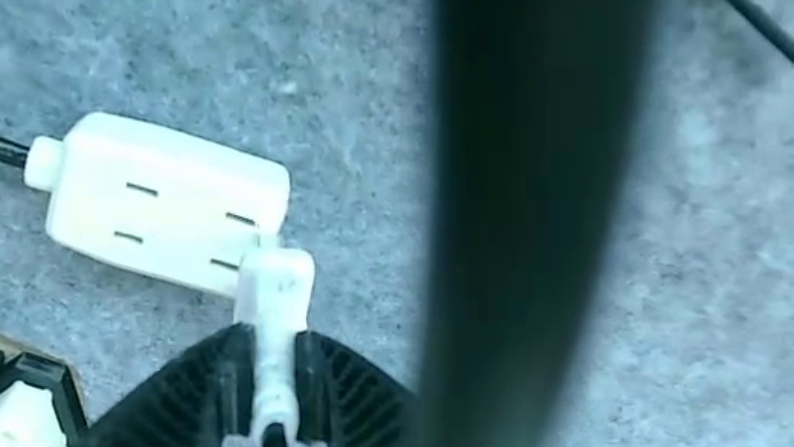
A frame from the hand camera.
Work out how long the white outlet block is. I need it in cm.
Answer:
5.7
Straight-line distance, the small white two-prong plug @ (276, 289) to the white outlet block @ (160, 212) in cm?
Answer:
3.2
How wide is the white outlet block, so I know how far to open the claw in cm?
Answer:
3.3
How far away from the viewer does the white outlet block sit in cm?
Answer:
14.9
